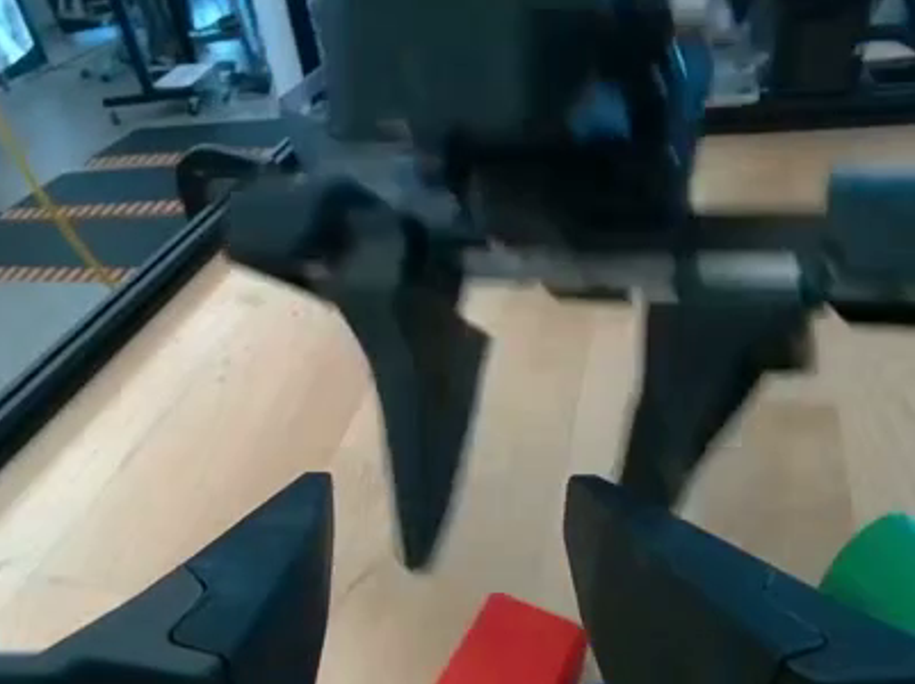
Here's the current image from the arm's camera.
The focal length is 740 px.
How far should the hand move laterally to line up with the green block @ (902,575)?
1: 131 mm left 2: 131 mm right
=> 2
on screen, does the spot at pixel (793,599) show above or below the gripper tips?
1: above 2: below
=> 2
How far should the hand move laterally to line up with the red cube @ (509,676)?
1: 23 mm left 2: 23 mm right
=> 2
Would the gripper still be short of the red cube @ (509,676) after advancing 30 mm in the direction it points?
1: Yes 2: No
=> 1
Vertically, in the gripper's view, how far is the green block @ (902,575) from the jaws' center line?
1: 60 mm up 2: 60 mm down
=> 2
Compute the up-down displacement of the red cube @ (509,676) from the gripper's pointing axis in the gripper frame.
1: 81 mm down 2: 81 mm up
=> 1
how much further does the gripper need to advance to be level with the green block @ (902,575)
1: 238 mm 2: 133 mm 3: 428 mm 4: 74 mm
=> 4
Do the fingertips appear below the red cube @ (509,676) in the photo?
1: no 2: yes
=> 1
